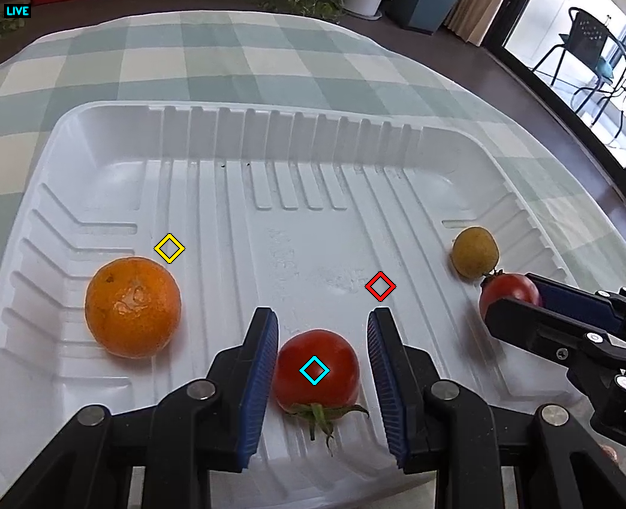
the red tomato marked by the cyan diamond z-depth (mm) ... 120
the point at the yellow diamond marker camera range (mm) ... 173
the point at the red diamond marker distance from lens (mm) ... 191
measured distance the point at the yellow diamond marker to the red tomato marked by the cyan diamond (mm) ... 98
